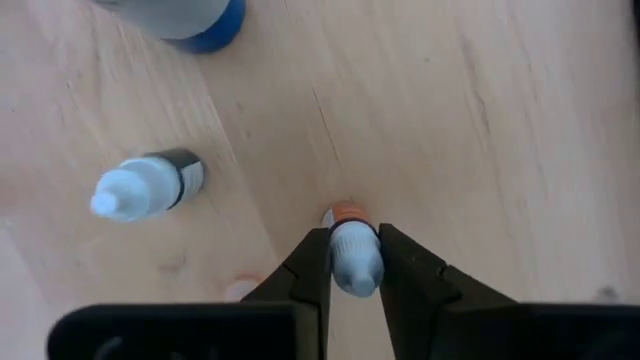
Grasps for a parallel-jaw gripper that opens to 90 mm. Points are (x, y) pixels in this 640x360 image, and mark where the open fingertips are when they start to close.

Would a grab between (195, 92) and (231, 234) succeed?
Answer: No

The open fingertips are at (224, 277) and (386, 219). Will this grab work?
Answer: No

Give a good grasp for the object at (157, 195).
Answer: [[138, 83], [189, 263]]

